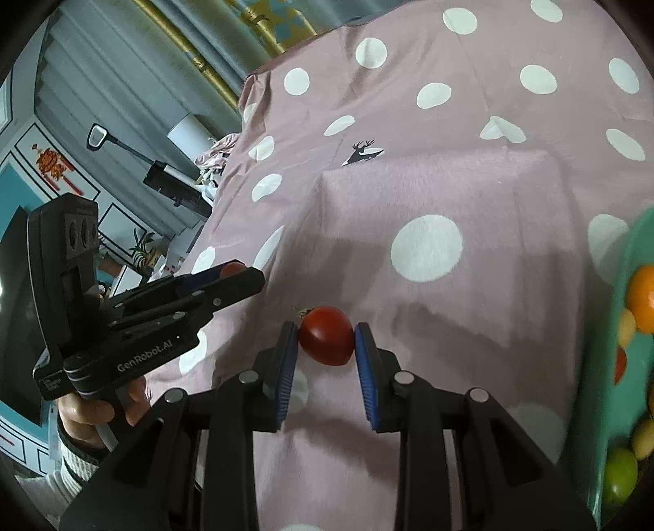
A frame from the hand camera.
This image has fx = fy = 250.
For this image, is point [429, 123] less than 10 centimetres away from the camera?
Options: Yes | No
No
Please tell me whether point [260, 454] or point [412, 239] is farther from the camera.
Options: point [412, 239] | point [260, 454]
point [412, 239]
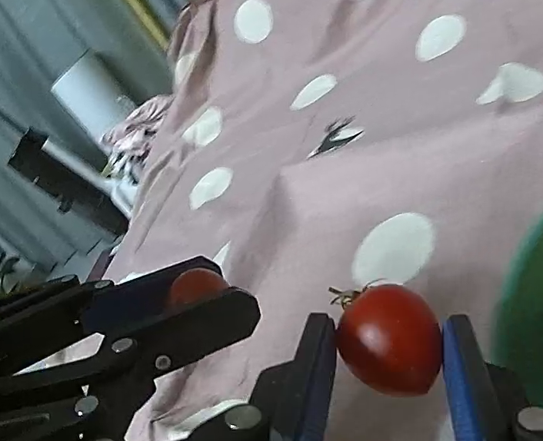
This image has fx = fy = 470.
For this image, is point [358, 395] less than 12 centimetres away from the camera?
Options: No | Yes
No
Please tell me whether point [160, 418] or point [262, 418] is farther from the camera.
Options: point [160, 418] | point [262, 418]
point [160, 418]
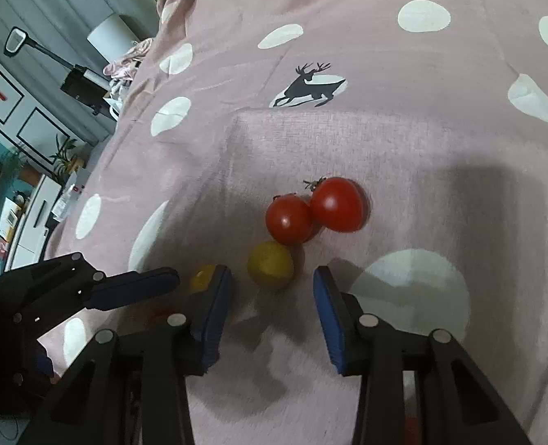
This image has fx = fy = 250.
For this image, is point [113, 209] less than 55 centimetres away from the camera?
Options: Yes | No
Yes
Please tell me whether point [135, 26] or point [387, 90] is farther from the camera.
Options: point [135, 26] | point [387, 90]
point [135, 26]
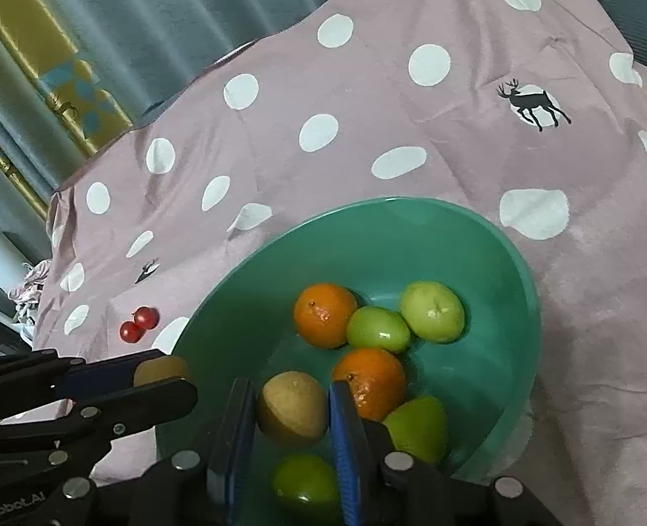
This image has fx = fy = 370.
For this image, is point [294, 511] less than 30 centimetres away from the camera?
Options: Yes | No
Yes
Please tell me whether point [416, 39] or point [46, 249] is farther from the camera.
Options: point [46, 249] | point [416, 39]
point [46, 249]
